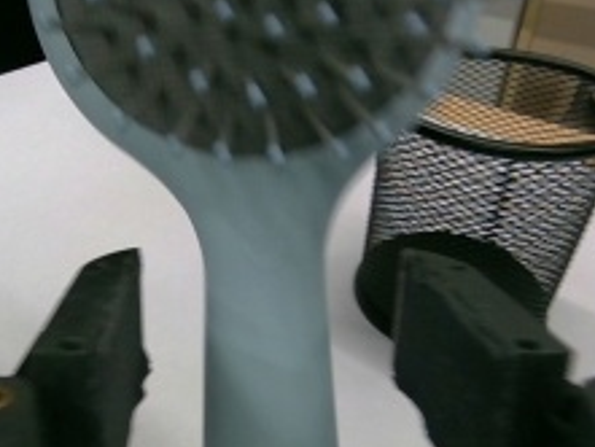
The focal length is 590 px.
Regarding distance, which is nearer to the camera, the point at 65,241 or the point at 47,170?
the point at 65,241

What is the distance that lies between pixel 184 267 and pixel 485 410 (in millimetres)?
220

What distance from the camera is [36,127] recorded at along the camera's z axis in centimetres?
40.4

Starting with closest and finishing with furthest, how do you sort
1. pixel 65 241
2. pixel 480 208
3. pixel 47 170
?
pixel 480 208, pixel 65 241, pixel 47 170

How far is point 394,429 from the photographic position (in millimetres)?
213

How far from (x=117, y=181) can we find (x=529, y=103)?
22.3 cm

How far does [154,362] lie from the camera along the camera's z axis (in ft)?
0.76

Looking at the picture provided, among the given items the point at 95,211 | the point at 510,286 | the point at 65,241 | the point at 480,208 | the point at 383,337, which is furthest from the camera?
the point at 95,211

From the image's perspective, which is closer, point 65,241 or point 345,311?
point 345,311

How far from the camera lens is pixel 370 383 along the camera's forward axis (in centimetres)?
23.0

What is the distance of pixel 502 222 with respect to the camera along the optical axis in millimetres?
207

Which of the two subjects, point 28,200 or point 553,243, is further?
point 28,200

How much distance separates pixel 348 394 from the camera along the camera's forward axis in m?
0.23

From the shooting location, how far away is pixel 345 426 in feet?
0.70

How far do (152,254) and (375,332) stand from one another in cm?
11.6

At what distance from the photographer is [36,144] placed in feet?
1.26

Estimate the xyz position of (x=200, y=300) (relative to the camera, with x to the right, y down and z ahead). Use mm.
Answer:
(-45, 35, 264)

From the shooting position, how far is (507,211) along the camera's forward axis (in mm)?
204

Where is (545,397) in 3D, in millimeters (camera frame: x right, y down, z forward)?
(30, 21, 74)

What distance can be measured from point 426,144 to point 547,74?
0.07m

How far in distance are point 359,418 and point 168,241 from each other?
0.454 feet

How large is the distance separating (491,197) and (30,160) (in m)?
0.29

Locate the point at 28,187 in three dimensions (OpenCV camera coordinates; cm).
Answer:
(-16.2, -2.2, 33.7)
